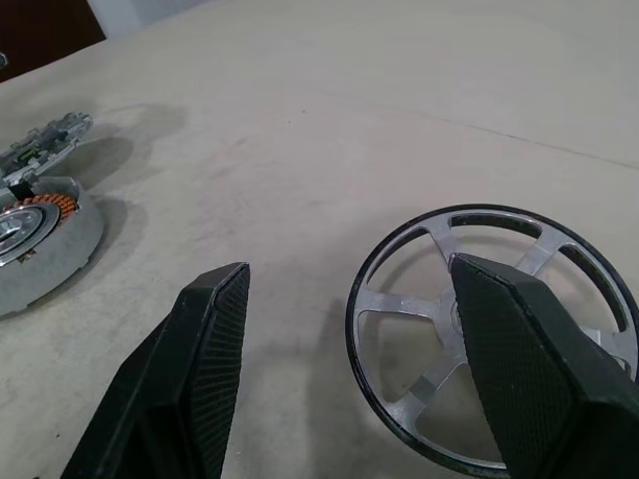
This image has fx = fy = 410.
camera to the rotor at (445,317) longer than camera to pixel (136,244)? No.
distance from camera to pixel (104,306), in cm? The z-distance from the camera to pixel (104,306) is 17.9 cm.
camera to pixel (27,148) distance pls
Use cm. Pixel (27,148) sits 25.4 cm from the camera.
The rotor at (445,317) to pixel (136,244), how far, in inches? Between the rotor at (445,317) and pixel (136,244), the distance is 6.2 in.
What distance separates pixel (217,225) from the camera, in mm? Measured from the camera, pixel (217,225) is 203 mm away.
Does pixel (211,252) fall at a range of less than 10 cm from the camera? No.
